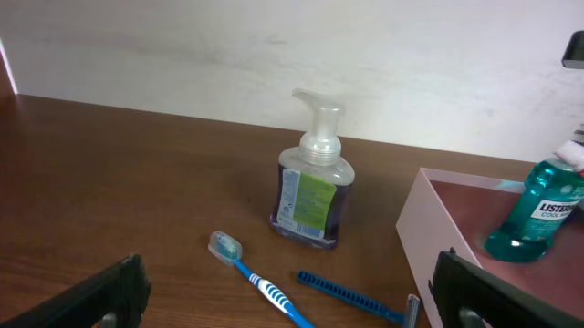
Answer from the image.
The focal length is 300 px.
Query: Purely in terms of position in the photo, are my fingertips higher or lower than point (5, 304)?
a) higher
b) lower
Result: a)
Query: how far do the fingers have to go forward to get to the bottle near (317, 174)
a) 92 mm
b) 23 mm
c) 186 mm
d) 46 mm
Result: c)
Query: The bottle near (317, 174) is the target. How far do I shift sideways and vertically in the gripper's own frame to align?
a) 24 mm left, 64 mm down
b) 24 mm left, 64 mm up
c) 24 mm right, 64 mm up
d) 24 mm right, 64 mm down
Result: d)
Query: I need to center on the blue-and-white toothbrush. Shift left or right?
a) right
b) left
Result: b)
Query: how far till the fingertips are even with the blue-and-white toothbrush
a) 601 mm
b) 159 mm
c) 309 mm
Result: b)
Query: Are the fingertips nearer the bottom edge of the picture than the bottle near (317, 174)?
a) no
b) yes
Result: b)
